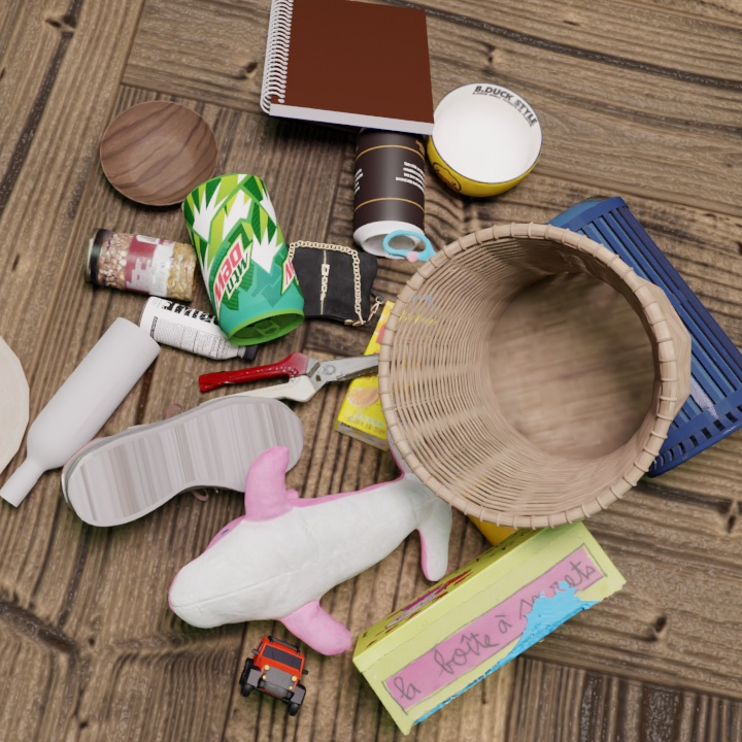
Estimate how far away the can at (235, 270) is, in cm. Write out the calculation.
Edges: (217, 176), (272, 340)
Physical size ~ 16.3 cm
Size in the image = sqrt((272 - 217)**2 + (340 - 176)**2) = 173 px
Focal length ~ 950 px
Depth = focal length * physical size / size in the image = 950 * 16.3 / 173 = 89.5 cm
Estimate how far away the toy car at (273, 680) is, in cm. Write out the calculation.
Edges: (243, 667), (306, 692)
Physical size ~ 5.7 cm
Size in the image = sqrt((306 - 243)**2 + (692 - 667)**2) = 68 px
Depth = focal length * physical size / size in the image = 950 * 5.7 / 68 = 79.6 cm
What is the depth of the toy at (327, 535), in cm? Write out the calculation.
Edges: (176, 574), (445, 572)
Physical size ~ 23.8 cm
Size in the image = sqrt((445 - 176)**2 + (574 - 572)**2) = 269 px
Depth = focal length * physical size / size in the image = 950 * 23.8 / 269 = 84.1 cm
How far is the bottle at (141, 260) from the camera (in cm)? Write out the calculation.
Edges: (88, 254), (195, 274)
Physical size ~ 10.6 cm
Size in the image = sqrt((195 - 88)**2 + (274 - 254)**2) = 109 px
Depth = focal length * physical size / size in the image = 950 * 10.6 / 109 = 92.4 cm
